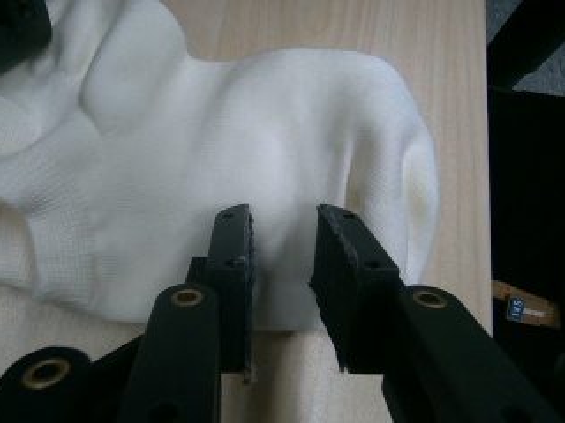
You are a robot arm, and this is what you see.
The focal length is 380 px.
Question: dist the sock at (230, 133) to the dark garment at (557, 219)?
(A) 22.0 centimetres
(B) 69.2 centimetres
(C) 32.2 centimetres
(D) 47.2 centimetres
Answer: A

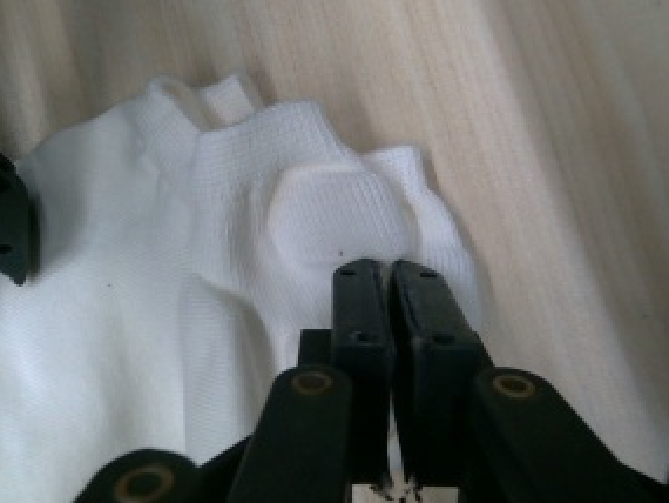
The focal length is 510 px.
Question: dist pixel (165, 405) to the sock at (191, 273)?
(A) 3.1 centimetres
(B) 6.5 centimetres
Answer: A

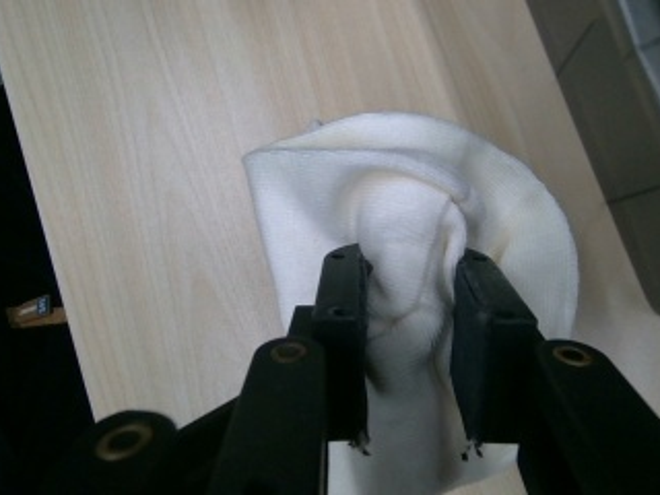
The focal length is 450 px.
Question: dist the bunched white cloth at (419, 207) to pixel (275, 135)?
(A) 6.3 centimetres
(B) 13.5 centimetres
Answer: B

